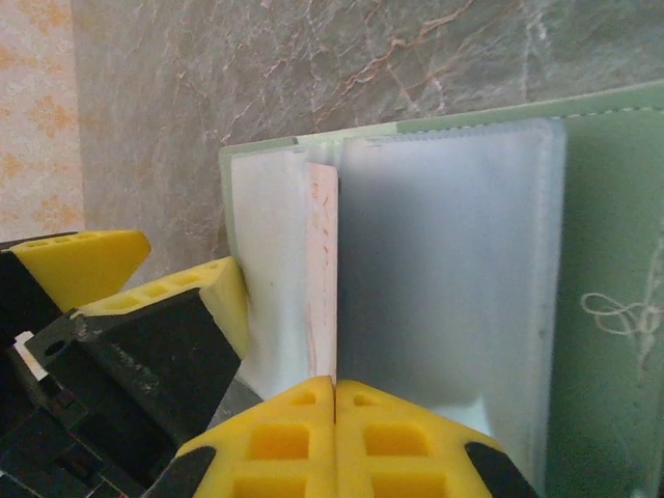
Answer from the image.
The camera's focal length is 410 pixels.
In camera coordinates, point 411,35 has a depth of 100mm.
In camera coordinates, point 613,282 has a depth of 69mm.
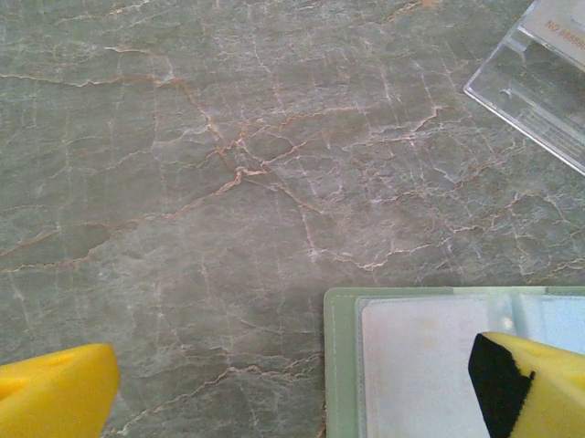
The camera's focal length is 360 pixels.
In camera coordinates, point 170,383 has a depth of 152mm.
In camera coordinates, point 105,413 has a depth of 90mm.
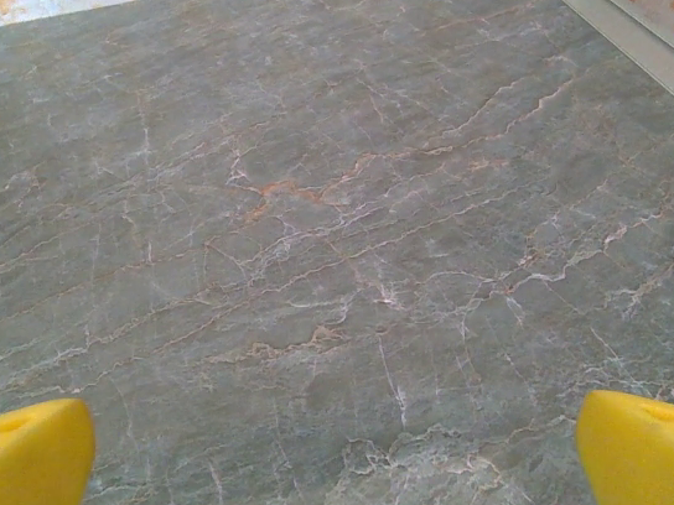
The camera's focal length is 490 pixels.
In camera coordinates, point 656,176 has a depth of 210mm.
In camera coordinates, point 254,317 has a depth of 185mm.
